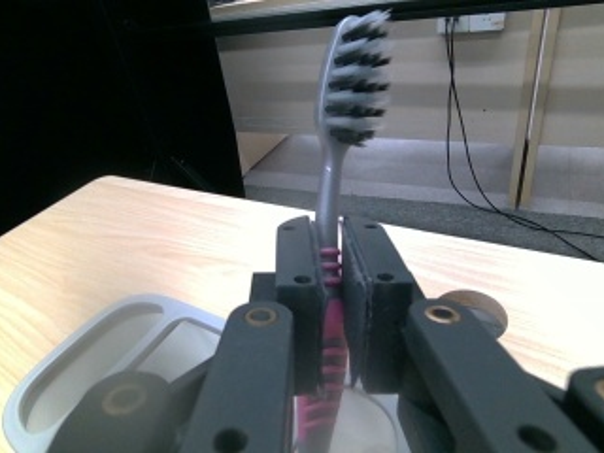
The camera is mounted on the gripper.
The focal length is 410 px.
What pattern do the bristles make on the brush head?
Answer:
The bristles form alternating light and dark stripes.
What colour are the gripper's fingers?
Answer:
Dark grey or black.
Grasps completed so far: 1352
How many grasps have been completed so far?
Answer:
So far, 1352 grasps have been completed.
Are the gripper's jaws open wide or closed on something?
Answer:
The gripper is closed on the toothbrush handle.
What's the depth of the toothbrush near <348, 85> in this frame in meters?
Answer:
0.10 m
